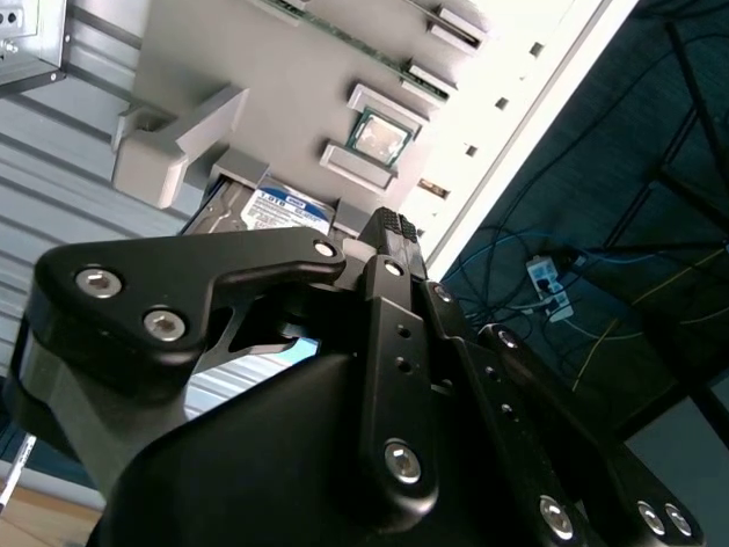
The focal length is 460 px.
- Order the spot at (104, 351) and the spot at (655, 172) by distance to the camera: which is closest? Answer in JSON.
- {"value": "spot at (104, 351)"}
- closest to cam between the spot at (248, 140) and the spot at (562, 282)? Answer in JSON.
- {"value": "spot at (248, 140)"}
- What's the camera depth reading for the spot at (604, 102), in inches? Answer in JSON.
- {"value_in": 42.8}
- the camera and the spot at (636, 301) less than 40 in apart? Answer in JSON.
- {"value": false}
- 2 in: is the spot at (476, 392) farther than that from the camera? Answer in JSON.
- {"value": true}
- I need the actual distance from the spot at (562, 282) to the spot at (636, 301), not the on-screen one. Use inches. Answer in JSON.
- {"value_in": 9.9}
